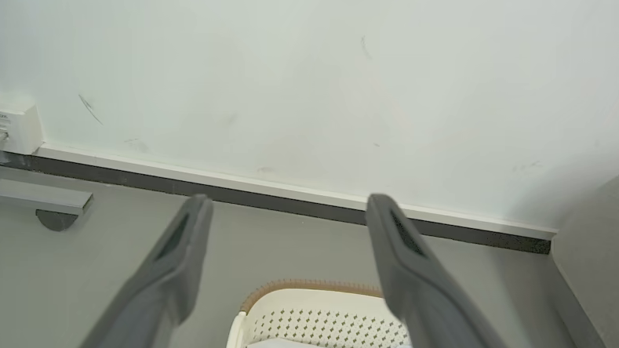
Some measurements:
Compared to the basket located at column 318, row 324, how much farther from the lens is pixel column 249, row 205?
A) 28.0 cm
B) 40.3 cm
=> A
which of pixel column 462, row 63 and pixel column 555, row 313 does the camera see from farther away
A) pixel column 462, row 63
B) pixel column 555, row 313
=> B
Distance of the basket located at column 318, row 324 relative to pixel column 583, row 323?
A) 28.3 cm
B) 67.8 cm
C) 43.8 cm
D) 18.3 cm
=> C
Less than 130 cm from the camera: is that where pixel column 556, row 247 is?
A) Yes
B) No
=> A
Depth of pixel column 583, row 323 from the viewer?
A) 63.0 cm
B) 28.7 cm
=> A
